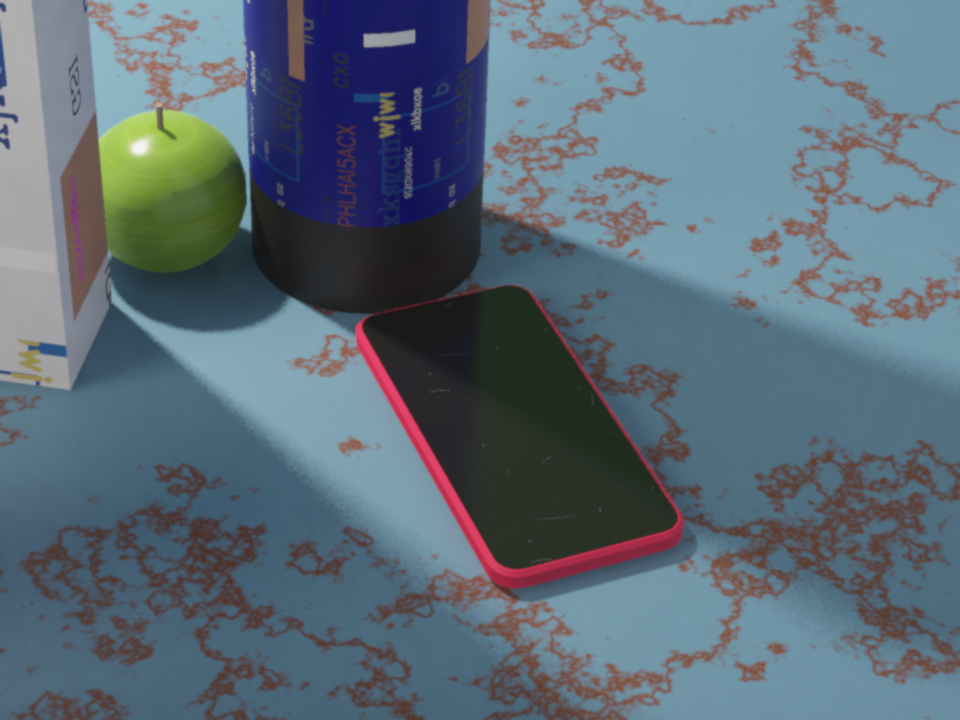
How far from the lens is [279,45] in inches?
33.08

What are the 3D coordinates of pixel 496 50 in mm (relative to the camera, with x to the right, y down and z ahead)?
(7, -133, 1044)

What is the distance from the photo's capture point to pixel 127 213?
2.893 ft

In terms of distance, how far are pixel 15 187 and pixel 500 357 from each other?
18.2cm

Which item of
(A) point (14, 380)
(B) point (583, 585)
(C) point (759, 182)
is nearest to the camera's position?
(B) point (583, 585)

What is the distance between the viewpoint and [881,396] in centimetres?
87.4

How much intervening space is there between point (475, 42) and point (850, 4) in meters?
0.287

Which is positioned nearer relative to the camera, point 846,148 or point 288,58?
point 288,58

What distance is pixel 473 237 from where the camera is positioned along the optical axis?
913 millimetres

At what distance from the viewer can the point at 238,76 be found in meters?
1.022

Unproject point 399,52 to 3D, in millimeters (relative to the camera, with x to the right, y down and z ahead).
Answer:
(-27, -105, 831)

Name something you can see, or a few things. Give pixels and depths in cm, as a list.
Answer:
- phone [517, 437]: 83.8 cm

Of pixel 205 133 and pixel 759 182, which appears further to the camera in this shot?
pixel 759 182

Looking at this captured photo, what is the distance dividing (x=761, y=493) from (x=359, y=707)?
0.168 m

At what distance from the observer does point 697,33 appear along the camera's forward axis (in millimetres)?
1060

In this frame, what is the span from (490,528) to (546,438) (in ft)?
0.163

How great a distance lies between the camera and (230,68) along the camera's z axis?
40.43 inches

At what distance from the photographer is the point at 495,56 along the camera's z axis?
3.414ft
